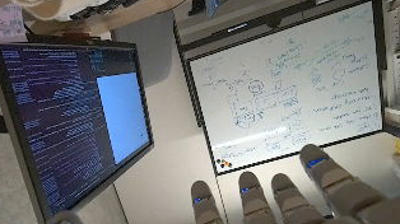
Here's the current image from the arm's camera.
What's nearer the camera in this picture, pixel <55, 207> or pixel <129, 27>? Pixel <55, 207> is nearer the lens.
distance from camera to pixel <17, 46>? Around 0.56 metres.
How far from pixel <129, 27> is pixel <290, 38>? It's about 1.00 metres.
Report the depth value at pixel <230, 203>. I'd say 2.33 metres.
How far away from the viewer does pixel <228, 163> sit? Its depth is about 2.07 metres.
